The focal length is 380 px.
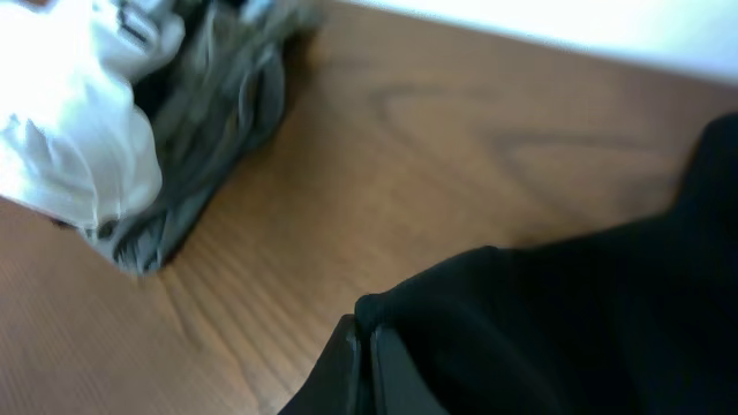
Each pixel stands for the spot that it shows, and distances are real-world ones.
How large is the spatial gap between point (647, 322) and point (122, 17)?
15.24 inches

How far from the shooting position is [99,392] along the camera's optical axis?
0.29 m

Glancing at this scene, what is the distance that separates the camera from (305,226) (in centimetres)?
29.7

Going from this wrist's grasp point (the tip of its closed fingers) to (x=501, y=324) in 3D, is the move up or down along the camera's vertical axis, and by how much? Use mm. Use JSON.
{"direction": "down", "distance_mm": 34}

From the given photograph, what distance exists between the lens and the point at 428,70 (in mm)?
324

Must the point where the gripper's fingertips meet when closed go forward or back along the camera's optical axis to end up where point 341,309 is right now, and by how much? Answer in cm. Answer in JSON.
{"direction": "forward", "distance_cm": 16.5}

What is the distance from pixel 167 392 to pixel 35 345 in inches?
6.32

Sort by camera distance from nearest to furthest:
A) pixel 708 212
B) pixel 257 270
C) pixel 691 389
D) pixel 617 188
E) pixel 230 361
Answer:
1. pixel 691 389
2. pixel 708 212
3. pixel 617 188
4. pixel 230 361
5. pixel 257 270

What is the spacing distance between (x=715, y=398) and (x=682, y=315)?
0.127 ft

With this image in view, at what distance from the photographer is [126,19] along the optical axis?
266mm

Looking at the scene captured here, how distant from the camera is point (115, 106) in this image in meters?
0.24

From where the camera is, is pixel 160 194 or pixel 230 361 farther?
pixel 160 194

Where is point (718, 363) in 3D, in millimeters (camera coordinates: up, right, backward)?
(-79, 175, -185)

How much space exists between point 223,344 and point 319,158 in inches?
6.45

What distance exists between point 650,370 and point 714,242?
79mm

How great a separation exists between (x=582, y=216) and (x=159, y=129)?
30.4cm

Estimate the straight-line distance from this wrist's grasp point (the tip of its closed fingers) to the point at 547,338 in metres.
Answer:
0.16

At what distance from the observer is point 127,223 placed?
0.966 ft

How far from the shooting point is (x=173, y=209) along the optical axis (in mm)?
318

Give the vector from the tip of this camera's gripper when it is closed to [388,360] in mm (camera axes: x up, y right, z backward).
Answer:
(6, 4, 26)

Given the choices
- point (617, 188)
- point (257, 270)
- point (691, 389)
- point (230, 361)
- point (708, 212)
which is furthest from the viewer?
point (257, 270)

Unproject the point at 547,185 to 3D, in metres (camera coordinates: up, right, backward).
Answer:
(0.014, 0.123, -0.252)

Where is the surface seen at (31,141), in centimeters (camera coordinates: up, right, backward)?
(4.2, -21.9, -24.3)

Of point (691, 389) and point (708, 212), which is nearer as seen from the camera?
point (691, 389)

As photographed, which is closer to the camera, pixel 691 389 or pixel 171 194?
pixel 691 389

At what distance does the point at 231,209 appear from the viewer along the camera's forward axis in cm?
32.7

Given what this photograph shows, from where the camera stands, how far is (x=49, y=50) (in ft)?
0.84
